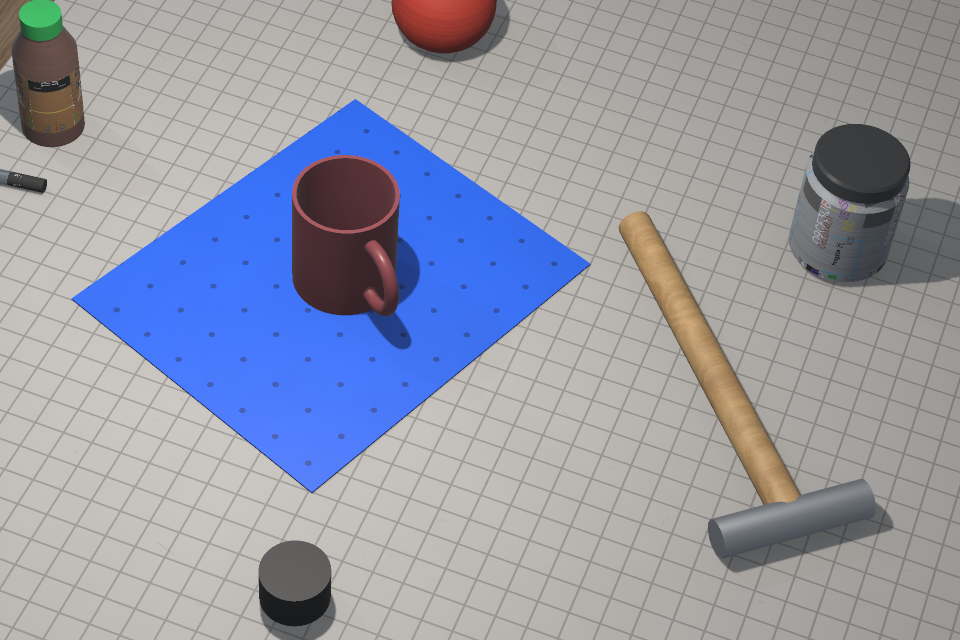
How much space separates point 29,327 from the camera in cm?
155.6

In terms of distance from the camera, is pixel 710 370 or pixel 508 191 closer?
pixel 710 370

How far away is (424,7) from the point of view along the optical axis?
1.707 meters

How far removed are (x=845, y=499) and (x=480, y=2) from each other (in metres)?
0.499

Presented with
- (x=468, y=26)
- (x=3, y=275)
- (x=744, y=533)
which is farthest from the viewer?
(x=468, y=26)

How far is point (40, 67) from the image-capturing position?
63.28 inches

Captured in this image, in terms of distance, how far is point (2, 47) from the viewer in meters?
2.670

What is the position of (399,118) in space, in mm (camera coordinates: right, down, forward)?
(-62, -155, 1711)

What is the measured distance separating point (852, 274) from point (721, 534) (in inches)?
10.47

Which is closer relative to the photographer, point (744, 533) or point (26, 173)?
point (744, 533)

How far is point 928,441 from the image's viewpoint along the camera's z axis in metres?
1.541

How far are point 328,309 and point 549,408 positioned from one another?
174 mm

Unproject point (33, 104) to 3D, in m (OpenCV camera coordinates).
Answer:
(-0.328, -0.158, 1.636)

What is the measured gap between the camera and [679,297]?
1578 millimetres

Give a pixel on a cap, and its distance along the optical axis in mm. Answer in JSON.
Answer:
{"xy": [294, 583], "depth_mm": 1399}

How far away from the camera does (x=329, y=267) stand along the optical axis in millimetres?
1541

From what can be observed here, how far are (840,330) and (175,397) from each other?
0.476 m

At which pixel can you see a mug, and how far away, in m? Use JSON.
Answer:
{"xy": [346, 256], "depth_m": 1.531}

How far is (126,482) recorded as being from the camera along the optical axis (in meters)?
1.476
